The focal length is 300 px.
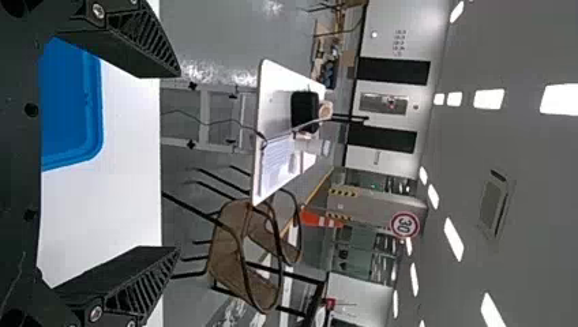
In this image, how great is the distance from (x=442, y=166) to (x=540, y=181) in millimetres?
4221

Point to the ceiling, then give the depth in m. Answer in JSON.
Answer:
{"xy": [518, 41], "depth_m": 3.942}

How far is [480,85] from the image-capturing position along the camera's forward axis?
514.7 cm

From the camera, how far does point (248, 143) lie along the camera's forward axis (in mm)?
2827

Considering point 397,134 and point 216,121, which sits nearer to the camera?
point 216,121

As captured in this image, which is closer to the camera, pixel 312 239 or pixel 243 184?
pixel 243 184

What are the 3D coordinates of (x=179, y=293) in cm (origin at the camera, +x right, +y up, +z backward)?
(-77.1, -92.2, -205.5)

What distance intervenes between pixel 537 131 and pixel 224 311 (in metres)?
3.736

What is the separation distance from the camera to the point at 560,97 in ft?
8.735

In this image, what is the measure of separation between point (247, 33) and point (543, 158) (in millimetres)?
3123

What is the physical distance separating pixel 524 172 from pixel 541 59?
4.240ft

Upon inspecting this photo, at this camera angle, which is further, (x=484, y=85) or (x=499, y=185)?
(x=484, y=85)

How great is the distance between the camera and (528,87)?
3.462m

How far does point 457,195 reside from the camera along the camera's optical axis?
17.943 ft

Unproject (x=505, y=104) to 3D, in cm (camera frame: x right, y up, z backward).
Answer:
(297.6, 80.4, -403.1)

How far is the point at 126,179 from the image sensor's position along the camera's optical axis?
499mm

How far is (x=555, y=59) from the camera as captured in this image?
9.906 ft

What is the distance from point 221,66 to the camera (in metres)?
2.226
